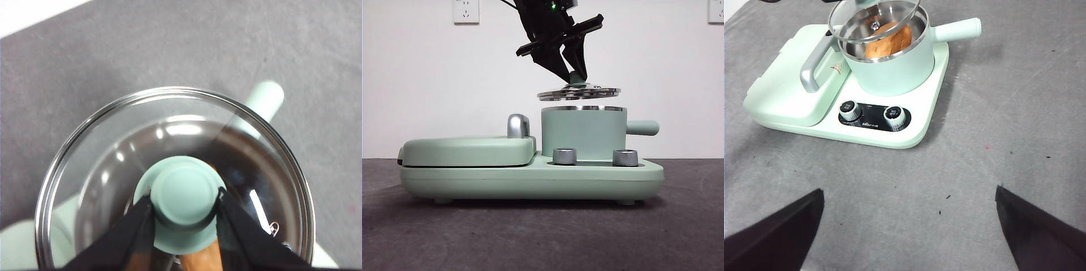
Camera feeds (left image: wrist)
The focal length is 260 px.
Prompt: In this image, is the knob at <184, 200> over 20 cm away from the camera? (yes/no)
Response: No.

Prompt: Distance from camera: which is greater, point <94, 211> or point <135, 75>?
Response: Point <135, 75>.

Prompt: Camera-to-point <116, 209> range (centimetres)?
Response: 17.4 cm.

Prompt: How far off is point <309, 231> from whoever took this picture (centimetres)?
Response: 14.9 cm.

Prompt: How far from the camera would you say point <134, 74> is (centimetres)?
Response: 39.6 cm.

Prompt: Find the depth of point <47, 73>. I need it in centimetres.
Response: 38.4 cm.

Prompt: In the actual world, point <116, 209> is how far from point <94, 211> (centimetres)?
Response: 1.5 cm.

